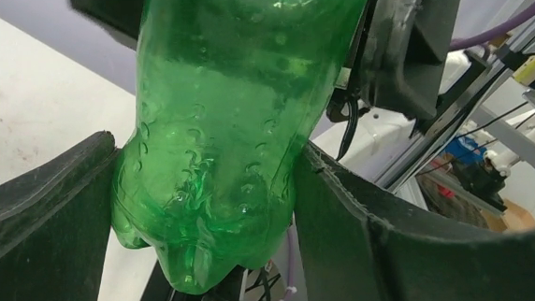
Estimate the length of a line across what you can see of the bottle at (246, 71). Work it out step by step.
Physical span ≈ 5.2 cm
Endpoints: (140, 35), (327, 99)
Span in the image = √((327 - 140)² + (99 - 35)²) = 198 px
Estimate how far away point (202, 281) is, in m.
0.117
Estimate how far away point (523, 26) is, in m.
0.615
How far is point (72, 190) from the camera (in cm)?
9.7
